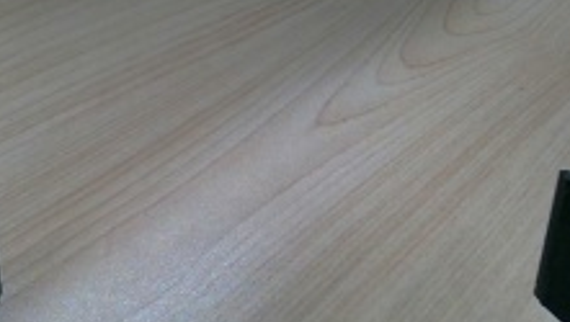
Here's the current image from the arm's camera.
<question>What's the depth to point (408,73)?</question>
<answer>0.184 m</answer>
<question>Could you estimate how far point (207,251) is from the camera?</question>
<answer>0.129 m</answer>
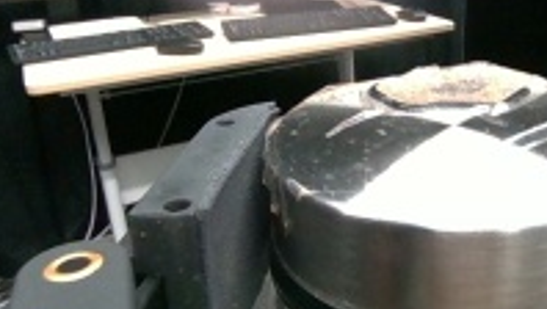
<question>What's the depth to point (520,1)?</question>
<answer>1.345 m</answer>
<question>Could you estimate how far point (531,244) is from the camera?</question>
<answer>0.065 m</answer>
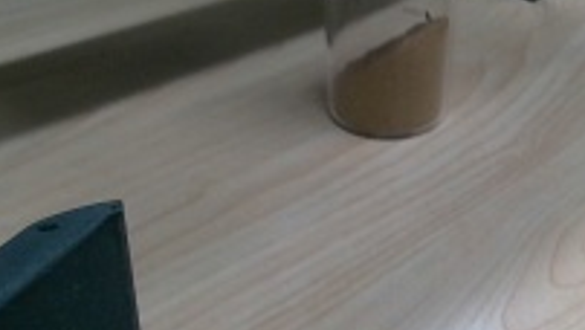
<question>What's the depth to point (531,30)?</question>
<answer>0.303 m</answer>
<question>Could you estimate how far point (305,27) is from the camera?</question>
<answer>0.309 m</answer>
